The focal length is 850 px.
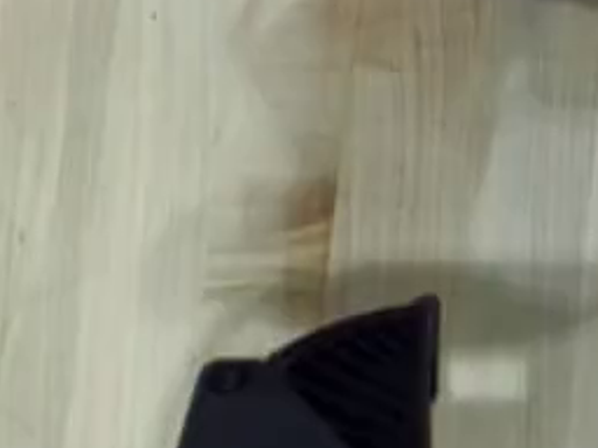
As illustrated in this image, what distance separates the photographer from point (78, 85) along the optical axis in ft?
1.125

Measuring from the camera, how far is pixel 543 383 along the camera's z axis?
0.288 metres

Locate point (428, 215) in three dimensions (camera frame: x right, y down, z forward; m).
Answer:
(0.047, -0.003, 0.306)

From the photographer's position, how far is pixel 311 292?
0.312 metres

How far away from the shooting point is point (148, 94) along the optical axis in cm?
33.6

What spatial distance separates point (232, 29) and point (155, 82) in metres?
0.035

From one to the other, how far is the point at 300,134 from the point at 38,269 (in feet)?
0.360

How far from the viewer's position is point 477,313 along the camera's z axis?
297 millimetres

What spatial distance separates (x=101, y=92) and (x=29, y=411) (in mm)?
122

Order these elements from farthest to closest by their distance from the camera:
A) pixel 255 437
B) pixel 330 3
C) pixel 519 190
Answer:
1. pixel 330 3
2. pixel 519 190
3. pixel 255 437

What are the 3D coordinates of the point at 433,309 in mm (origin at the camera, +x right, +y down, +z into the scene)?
(30, 19, 186)

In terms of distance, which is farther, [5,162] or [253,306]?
[5,162]

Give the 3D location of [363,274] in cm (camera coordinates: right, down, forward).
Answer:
(2.4, 1.8, 30.8)

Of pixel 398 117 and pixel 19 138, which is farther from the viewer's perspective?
pixel 19 138

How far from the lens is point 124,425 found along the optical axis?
32.1cm

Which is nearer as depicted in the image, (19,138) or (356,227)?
(356,227)

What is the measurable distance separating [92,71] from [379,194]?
0.392 feet

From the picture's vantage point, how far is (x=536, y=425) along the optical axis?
287 millimetres

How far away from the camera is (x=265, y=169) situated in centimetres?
32.2

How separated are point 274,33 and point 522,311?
0.138 metres

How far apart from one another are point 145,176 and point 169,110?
0.026 meters

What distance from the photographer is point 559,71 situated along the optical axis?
30.3 cm

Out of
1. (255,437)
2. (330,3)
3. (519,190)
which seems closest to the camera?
(255,437)
